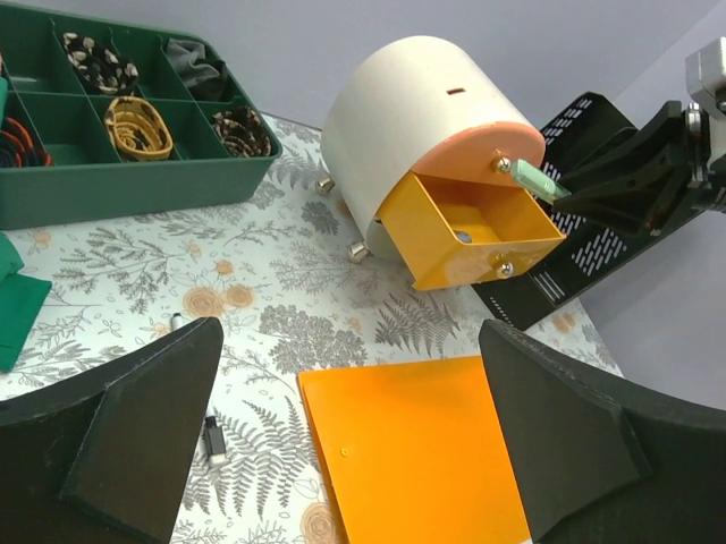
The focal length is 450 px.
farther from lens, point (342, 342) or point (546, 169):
point (546, 169)
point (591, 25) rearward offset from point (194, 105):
22.1cm
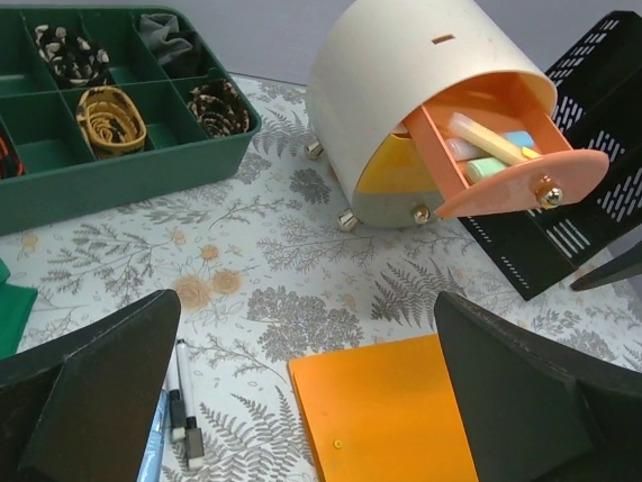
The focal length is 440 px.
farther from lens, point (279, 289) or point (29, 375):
point (279, 289)
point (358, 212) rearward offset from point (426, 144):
11.4cm
